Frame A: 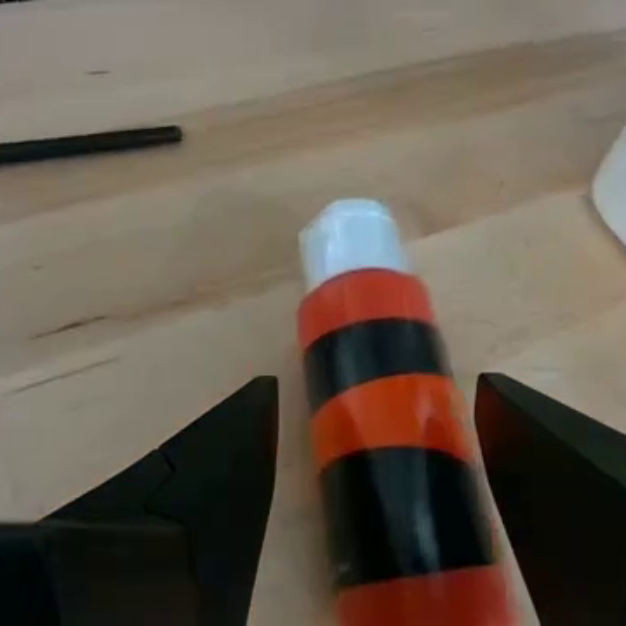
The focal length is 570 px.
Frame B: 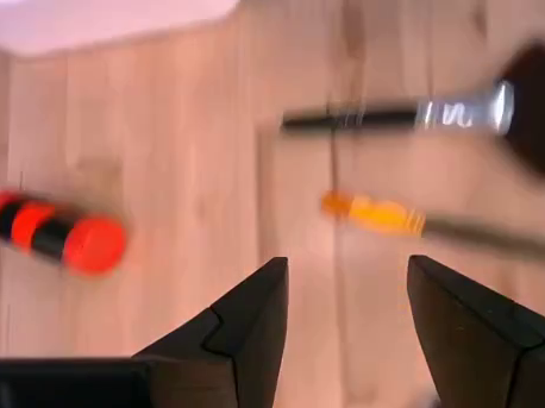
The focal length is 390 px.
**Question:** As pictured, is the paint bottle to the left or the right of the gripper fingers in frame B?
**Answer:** Left

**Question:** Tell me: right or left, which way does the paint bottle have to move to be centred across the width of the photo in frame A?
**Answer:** Left

